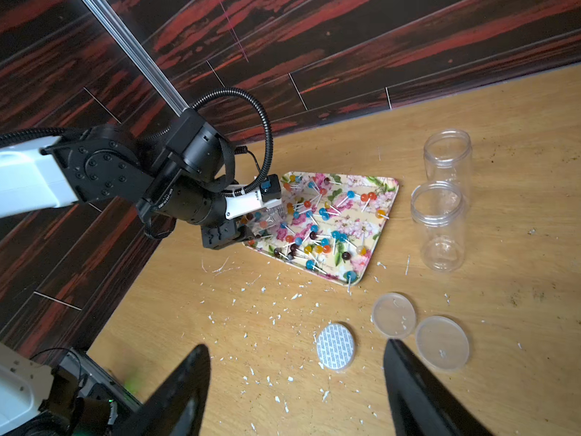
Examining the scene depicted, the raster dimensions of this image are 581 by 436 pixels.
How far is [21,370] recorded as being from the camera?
0.342 metres

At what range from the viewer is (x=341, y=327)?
0.344 metres

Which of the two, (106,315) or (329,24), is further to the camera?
(106,315)

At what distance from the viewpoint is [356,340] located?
337mm

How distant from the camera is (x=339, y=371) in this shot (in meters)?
0.322

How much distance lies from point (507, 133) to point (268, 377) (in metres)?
0.534

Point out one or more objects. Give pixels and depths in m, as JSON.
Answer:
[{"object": "flowery tray", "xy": [392, 187], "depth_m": 0.451}]

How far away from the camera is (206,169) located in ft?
1.050

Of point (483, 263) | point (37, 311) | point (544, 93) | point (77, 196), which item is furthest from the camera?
point (37, 311)

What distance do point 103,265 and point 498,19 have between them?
41.54 inches

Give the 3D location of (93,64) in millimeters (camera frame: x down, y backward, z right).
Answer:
(-405, -693, -560)

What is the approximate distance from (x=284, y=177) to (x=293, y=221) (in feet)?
0.484

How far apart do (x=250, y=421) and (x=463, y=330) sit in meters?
0.299

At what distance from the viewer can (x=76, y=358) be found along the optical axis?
604mm

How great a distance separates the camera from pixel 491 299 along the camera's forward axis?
290mm

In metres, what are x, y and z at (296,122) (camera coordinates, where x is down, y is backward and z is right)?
(-0.280, -0.761, 0.021)

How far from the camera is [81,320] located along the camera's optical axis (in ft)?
2.193

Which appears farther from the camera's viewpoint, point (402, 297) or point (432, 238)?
point (402, 297)
